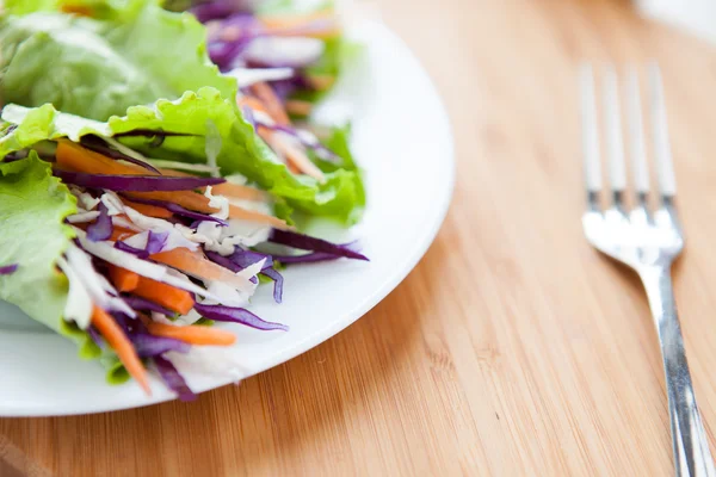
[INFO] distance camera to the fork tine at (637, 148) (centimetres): 28.9
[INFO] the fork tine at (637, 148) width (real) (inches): 0.2
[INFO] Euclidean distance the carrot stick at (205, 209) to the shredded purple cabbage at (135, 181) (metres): 0.017
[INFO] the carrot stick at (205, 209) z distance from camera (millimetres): 230
